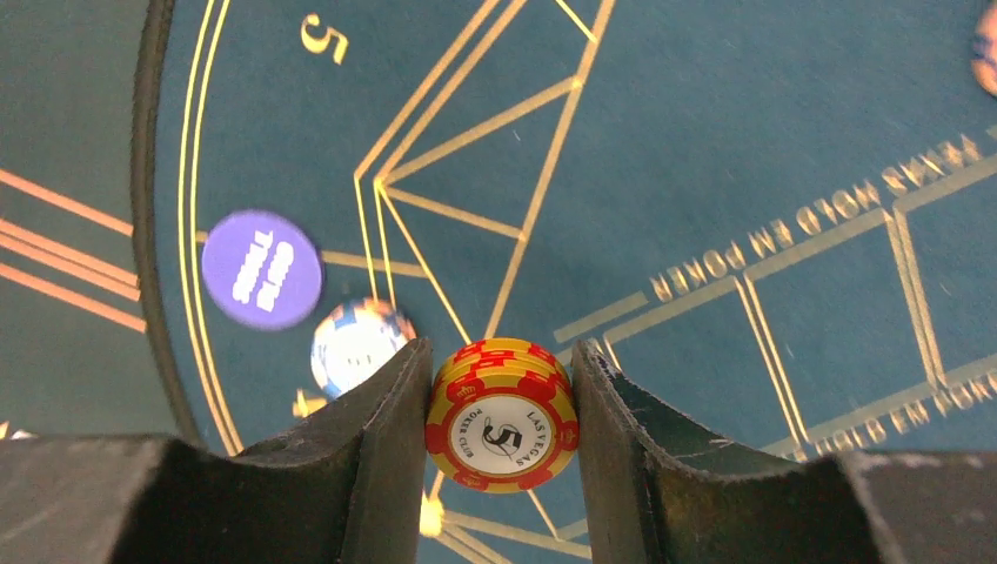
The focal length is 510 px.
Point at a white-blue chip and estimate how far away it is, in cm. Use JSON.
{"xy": [365, 331], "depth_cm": 19.7}
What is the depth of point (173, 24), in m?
0.176
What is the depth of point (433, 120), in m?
0.188
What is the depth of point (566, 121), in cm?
18.8
